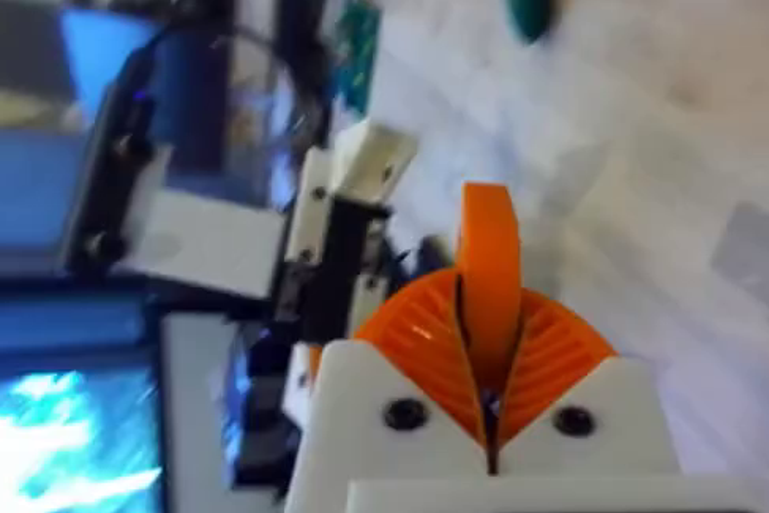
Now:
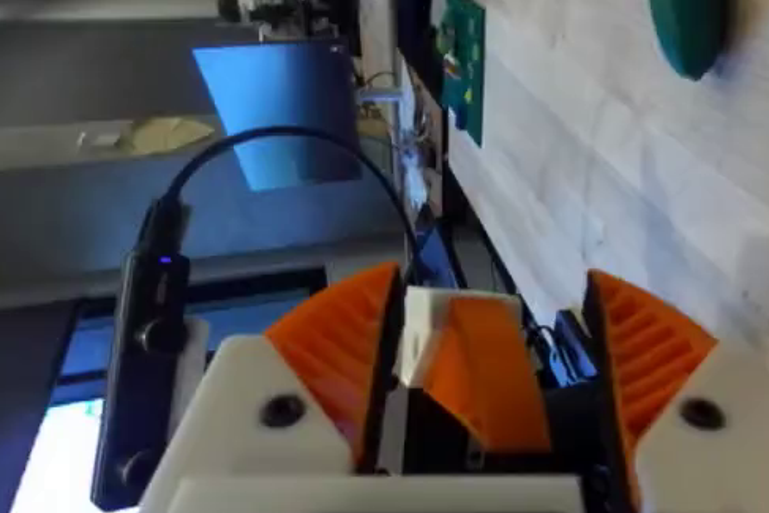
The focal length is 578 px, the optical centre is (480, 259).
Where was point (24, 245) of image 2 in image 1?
out of view
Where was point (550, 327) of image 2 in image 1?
[415, 259]
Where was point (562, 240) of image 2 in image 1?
[431, 184]
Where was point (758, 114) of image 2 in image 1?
[566, 68]
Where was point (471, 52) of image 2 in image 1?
[364, 42]
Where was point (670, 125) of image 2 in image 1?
[515, 82]
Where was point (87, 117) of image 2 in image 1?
out of view
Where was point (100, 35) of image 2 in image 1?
out of view
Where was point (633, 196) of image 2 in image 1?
[488, 137]
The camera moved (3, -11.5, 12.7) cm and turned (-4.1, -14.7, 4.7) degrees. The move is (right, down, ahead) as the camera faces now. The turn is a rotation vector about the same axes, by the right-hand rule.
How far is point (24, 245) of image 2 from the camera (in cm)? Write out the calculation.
Same point in image 1: out of view, so can't triangulate
Depth ≈ 290.5 cm
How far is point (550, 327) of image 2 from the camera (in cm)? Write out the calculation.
Same point in image 1: (415, 259)
Lens distortion: small
Corrected for the turn = (415, 259) rotated by (4.1, 14.7, -4.7) degrees = (563, 217)
Shift in y = 217 − 327 = -110 px
Pixels from centre = 217 − 259 = -42 px
Depth = (focal length × move down − pixels from centre × move ahead) / shift = (578 × (-11.5) − (-42) × 12.7) / (-110) = (-6647 − (-533.4)) / (-110) = -6113.6 / (-110) = 55.6 cm
